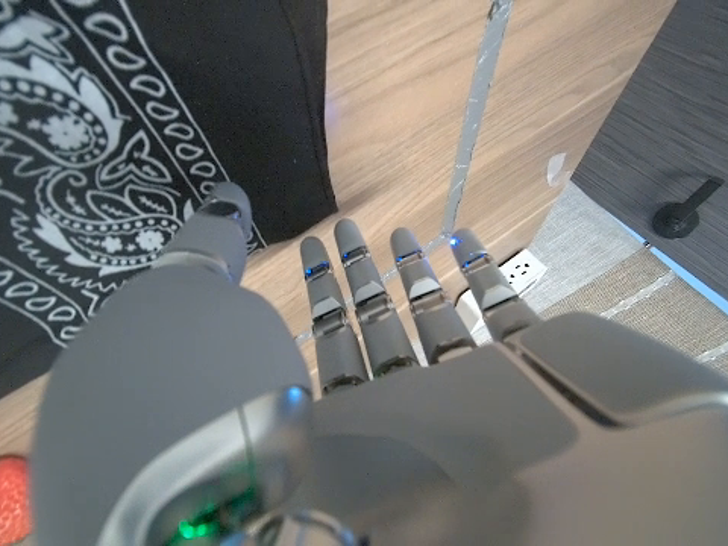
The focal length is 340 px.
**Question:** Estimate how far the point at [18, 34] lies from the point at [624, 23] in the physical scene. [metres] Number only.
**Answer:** 0.399

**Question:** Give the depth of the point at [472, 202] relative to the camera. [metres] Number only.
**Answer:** 0.360

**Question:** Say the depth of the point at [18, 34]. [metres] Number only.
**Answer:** 0.087

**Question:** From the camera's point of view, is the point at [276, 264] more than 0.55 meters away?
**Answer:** no

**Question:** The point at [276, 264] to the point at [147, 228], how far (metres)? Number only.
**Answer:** 0.091

